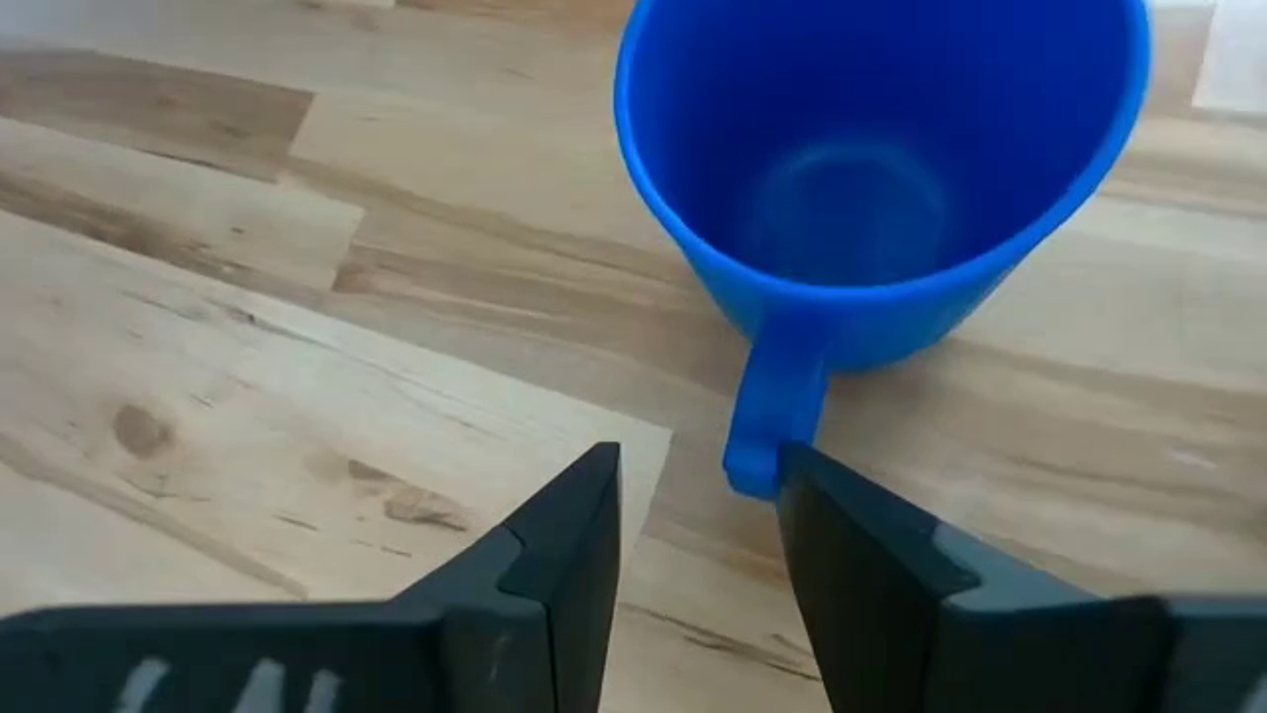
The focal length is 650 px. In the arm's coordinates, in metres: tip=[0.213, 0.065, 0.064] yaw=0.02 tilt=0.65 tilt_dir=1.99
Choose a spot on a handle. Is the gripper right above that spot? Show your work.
Handle: pixel (784, 375)
Spot straight below the gripper: (724, 474)
Error right in the image ~ 0.012 m
Error up in the image ~ 0.019 m
Image right, in the arm's axes = (cos(yaw), sin(yaw)) = (cos(0.02), sin(0.02)) = (1.000, 0.020)
Image up, in the arm's axes = (-sin(yaw), cos(yaw)) = (-0.020, 1.000)
Move = error right * image right + error up * image up = 0.012 * (1.000, 0.020) + 0.019 * (-0.020, 1.000) = (0.012, 0.019) m
New position = tip + move = (0.213, 0.065) + (0.012, 0.019) = (0.225, 0.084) m
Distance to move = sqrt(0.012**2 + 0.019**2) = 0.022 m
Lined up (within 0.02 m)? 0.022 >= 0.02, so no
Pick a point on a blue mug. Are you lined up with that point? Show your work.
Blue mug: pixel (868, 141)
Spot straight below the gripper: (724, 474)
Error right in the image ~ 0.035 m
Error up in the image ~ 0.096 m
Image right, in the arm's axes = (cos(yaw), sin(yaw)) = (cos(0.02), sin(0.02)) = (1.000, 0.020)
Image up, in the arm's axes = (-sin(yaw), cos(yaw)) = (-0.020, 1.000)
Move = error right * image right + error up * image up = 0.035 * (1.000, 0.020) + 0.096 * (-0.020, 1.000) = (0.033, 0.097) m
New position = tip + move = (0.213, 0.065) + (0.033, 0.097) = (0.246, 0.162) m
Distance to move = sqrt(0.033**2 + 0.097**2) = 0.102 m
Lined up (within 0.02 m)? 0.102 >= 0.02, so no
